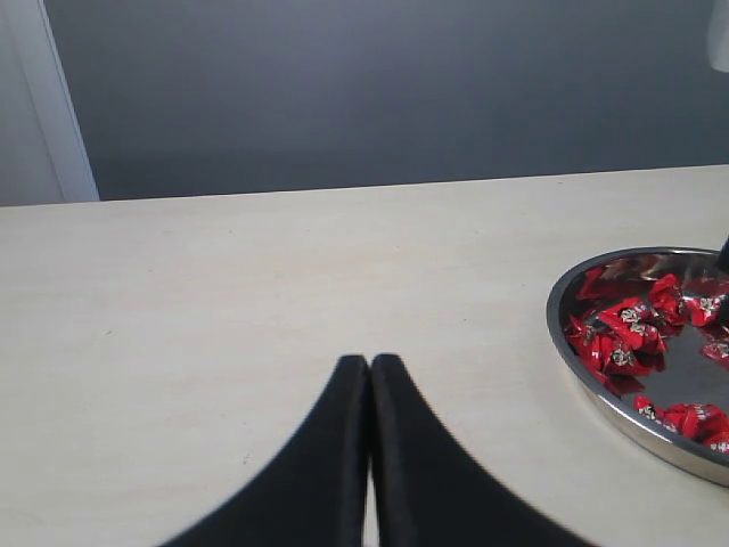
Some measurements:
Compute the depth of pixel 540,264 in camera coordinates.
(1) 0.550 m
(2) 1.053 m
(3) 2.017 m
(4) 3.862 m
(1) 0.550 m
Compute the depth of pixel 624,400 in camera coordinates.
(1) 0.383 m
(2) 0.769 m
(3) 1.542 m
(1) 0.383 m
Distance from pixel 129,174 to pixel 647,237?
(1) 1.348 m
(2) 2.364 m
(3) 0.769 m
(3) 0.769 m
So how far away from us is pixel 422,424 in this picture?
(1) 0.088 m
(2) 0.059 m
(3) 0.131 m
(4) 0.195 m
(1) 0.088 m
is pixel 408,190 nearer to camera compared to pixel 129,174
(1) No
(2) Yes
(2) Yes
